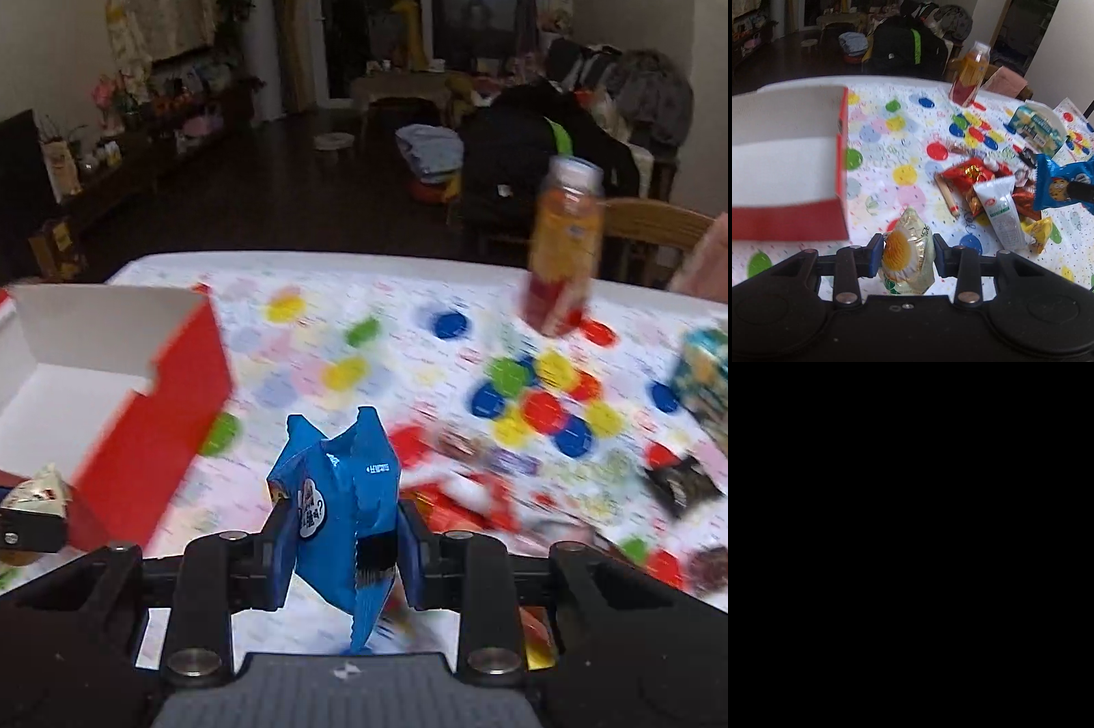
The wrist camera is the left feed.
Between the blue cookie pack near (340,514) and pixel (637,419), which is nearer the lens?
blue cookie pack near (340,514)
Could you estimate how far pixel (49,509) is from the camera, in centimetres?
20.5
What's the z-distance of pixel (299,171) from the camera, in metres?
3.150
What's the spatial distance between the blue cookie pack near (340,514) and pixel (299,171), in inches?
130.4
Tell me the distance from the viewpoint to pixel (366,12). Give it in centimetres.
402.2
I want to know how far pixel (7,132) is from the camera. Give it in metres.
1.708
